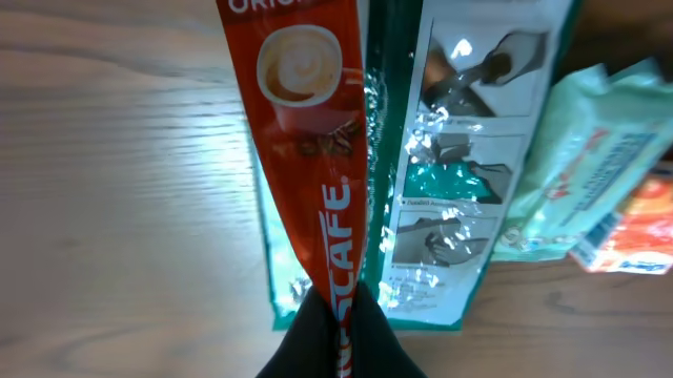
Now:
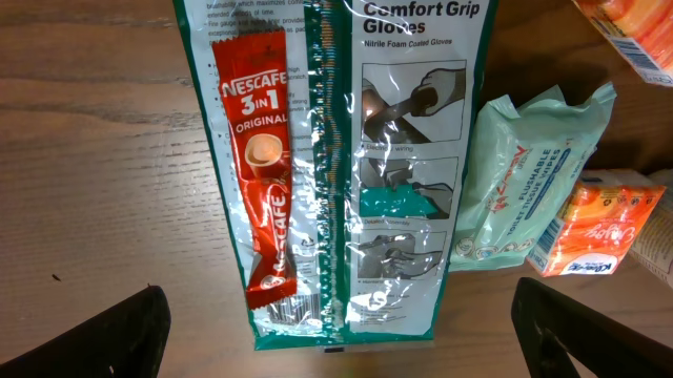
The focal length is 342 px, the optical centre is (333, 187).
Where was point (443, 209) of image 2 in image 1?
[497, 193]
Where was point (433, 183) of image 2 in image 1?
[492, 163]
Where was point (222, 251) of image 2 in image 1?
[246, 225]
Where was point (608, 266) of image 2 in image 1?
[662, 266]
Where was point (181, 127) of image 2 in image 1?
[215, 84]
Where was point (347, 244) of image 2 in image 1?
[384, 226]
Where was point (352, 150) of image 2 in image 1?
[406, 121]
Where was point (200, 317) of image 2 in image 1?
[217, 292]
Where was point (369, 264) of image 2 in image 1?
[406, 248]
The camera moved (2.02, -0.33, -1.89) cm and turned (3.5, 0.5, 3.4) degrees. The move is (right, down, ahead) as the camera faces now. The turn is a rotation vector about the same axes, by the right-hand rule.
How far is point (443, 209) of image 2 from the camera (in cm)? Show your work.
In image 1: (497, 193)
Lens distortion: small
With the camera's turn undone = (497, 193) rotated by (-3.5, -0.5, -3.4) degrees = (494, 204)
Shift in x = 494 − 443 = 51 px
Pixels from centre = 494 − 333 = 161 px
Depth = (focal length × move right − pixels from centre × move ahead) / shift = (342 × 2.02 − 161 × (-1.89)) / 51 = (690.84 − (-304.29)) / 51 = 995.13 / 51 = 19.5 cm
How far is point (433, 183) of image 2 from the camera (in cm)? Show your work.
In image 1: (492, 163)
Lens distortion: small
With the camera's turn undone = (492, 163) rotated by (-3.5, -0.5, -3.4) degrees = (487, 175)
Shift in x = 487 − 433 = 54 px
Pixels from centre = 487 − 333 = 154 px
Depth = (focal length × move right − pixels from centre × move ahead) / shift = (342 × 2.02 − 154 × (-1.89)) / 54 = (690.84 − (-291.06)) / 54 = 981.9 / 54 = 18.2 cm
